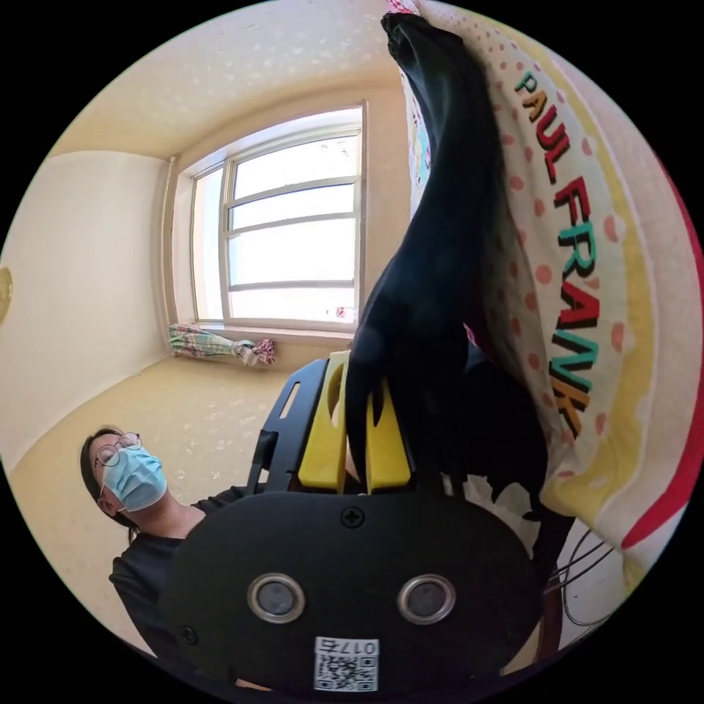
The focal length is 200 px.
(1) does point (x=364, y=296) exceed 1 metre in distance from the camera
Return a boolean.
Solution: True
